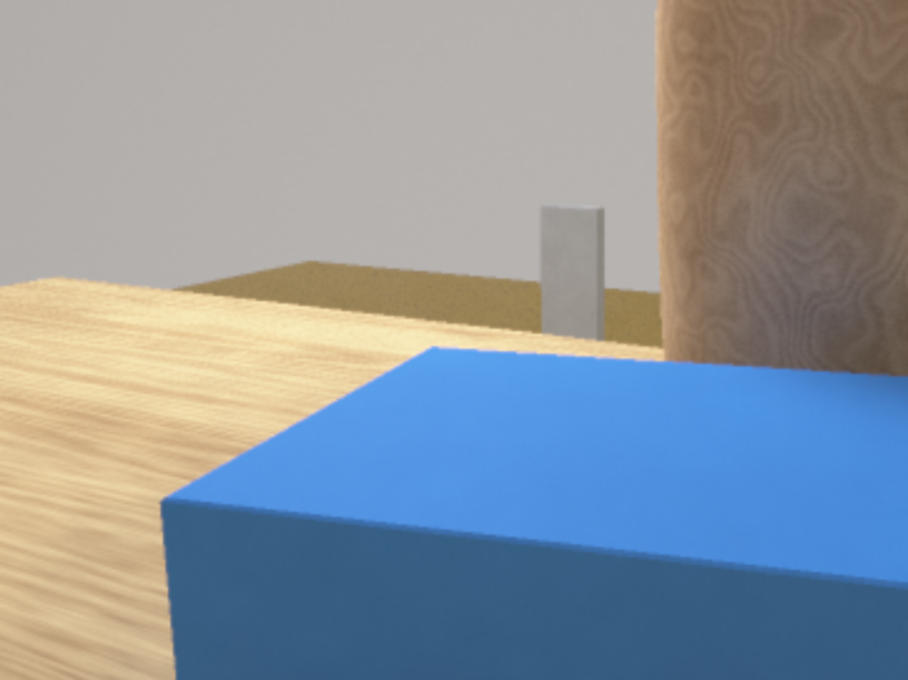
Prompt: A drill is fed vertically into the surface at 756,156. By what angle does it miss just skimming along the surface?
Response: Around 1 degree

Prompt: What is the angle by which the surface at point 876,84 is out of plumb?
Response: Around 1 degree

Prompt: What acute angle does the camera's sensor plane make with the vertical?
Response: Around 13 degrees

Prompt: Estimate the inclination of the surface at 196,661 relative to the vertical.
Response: Around 0 degrees

